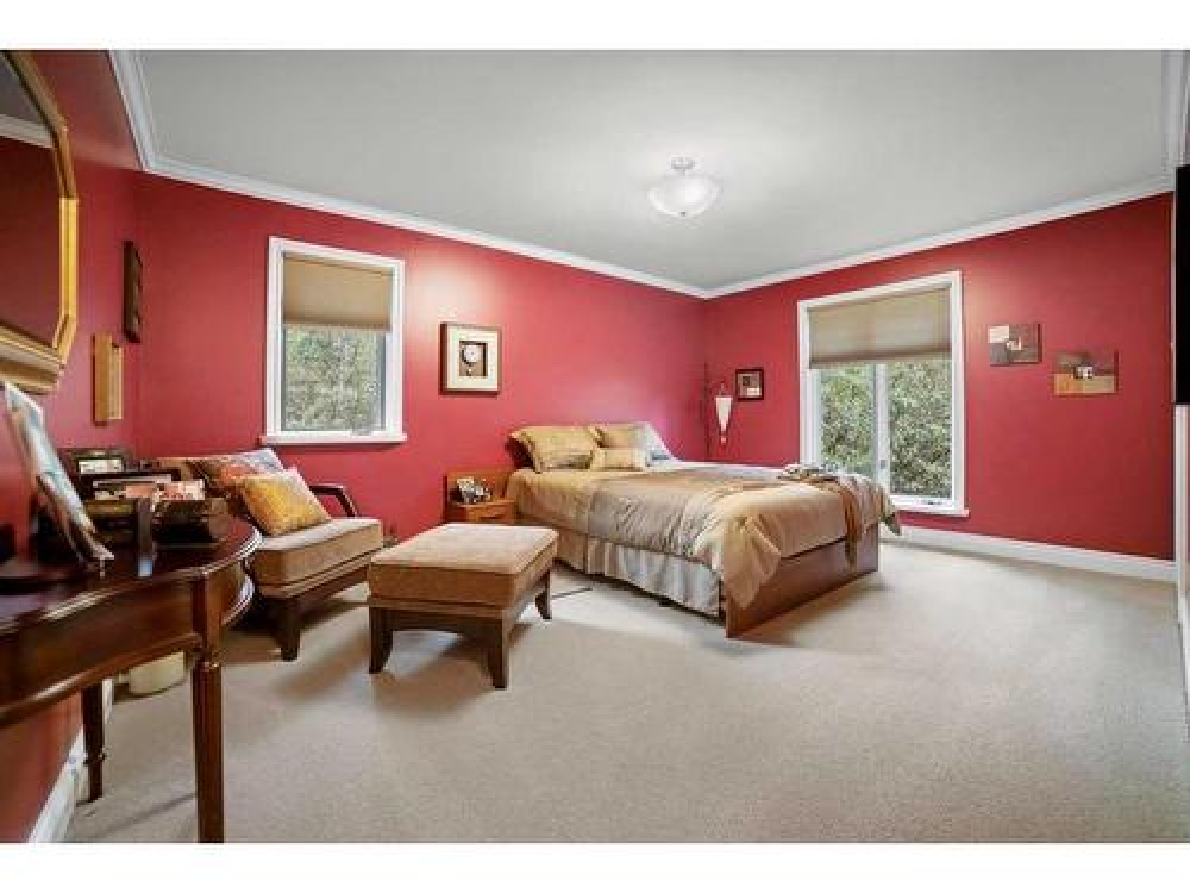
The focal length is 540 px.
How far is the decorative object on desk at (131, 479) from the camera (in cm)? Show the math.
Edge pixels: (80, 489), (175, 479)
Actual size ≈ 26.6 cm
Size in the image = √((175 - 80)² + (489 - 479)²) = 96 px
Distance = focal length × actual size / size in the image = 540 × 26.6 / 96 = 149.6 cm
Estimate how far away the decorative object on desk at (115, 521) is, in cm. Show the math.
Edge pixels: (85, 507), (153, 507)
Actual size ≈ 15.4 cm
Size in the image = 153 - 85 = 68 px
Distance = focal length × actual size / size in the image = 540 × 15.4 / 68 = 122.3 cm
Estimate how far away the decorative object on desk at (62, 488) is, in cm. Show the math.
Edge pixels: (7, 383), (98, 571)
Actual size ≈ 38.9 cm
Size in the image = √((98 - 7)² + (571 - 383)²) = 209 px
Distance = focal length × actual size / size in the image = 540 × 38.9 / 209 = 100.5 cm
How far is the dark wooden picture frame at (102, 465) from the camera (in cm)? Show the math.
Edge pixels: (63, 463), (136, 462)
Actual size ≈ 24.1 cm
Size in the image = √((136 - 63)² + (463 - 462)²) = 73 px
Distance = focal length × actual size / size in the image = 540 × 24.1 / 73 = 178.3 cm
